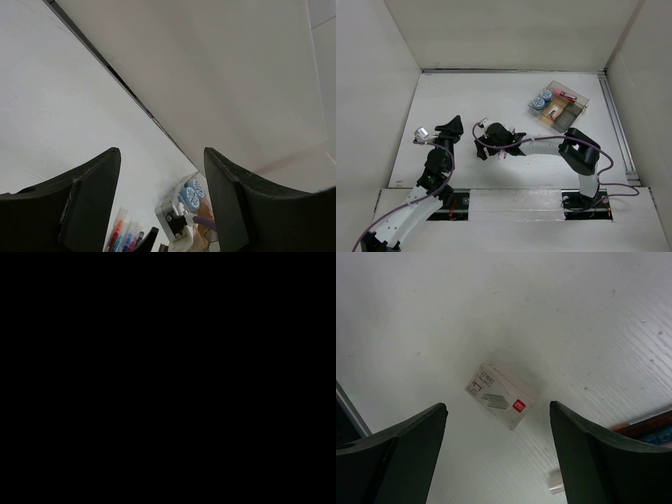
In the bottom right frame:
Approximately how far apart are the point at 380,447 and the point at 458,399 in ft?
0.408

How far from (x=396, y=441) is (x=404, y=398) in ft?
0.499

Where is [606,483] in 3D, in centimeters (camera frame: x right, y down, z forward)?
(3.3, 3.4, 6.7)

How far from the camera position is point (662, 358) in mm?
140

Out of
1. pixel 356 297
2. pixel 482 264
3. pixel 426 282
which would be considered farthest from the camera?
pixel 356 297

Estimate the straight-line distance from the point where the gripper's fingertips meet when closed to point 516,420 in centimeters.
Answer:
2.4

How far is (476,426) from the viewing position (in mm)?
193

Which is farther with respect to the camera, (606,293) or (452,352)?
(452,352)

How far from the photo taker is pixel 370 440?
83 millimetres

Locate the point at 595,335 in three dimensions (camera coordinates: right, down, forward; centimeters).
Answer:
(6.7, -3.3, 15.3)

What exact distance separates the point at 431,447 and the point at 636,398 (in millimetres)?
142

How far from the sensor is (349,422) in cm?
24.9

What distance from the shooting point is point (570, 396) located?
0.534ft

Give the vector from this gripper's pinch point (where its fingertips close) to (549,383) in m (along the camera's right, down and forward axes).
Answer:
(0.041, -0.016, 0.019)

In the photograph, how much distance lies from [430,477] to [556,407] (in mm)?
86

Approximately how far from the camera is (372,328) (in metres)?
0.230

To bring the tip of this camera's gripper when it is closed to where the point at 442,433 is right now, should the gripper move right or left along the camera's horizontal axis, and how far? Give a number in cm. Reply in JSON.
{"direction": "left", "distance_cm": 3.7}

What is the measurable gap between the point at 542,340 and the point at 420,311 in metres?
0.126

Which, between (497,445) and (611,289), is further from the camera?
(497,445)

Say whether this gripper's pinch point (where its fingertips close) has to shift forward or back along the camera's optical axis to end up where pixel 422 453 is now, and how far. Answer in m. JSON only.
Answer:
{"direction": "back", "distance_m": 0.041}

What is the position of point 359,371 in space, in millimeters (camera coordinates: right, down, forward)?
(-173, -9, 243)

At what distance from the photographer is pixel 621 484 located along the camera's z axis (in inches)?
2.34

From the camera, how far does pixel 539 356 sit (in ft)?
0.554

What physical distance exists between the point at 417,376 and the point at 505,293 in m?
0.120

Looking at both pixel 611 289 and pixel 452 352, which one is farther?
pixel 452 352

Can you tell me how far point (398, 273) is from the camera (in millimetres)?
212

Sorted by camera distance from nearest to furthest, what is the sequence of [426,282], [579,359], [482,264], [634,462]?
[634,462] < [579,359] < [482,264] < [426,282]
